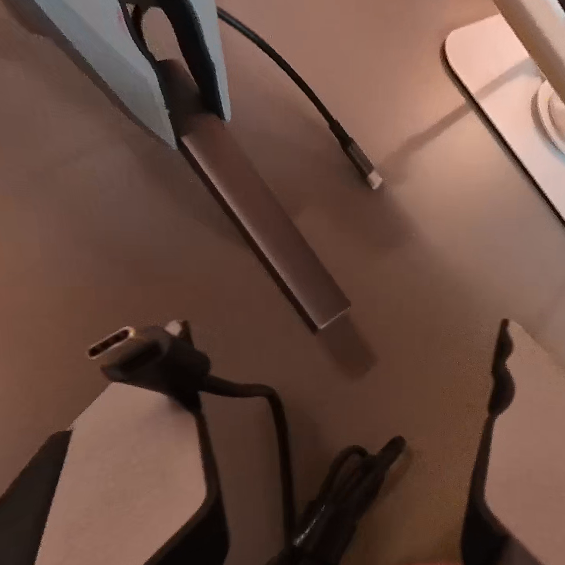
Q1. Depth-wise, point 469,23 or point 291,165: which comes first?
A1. point 291,165

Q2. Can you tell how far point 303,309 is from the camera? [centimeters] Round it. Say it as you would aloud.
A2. eighteen centimetres

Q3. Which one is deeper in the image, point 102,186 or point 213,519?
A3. point 102,186

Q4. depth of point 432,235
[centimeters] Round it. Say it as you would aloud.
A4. twenty-eight centimetres

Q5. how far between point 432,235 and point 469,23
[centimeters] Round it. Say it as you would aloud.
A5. twenty-one centimetres

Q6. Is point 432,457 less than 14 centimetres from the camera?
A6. no

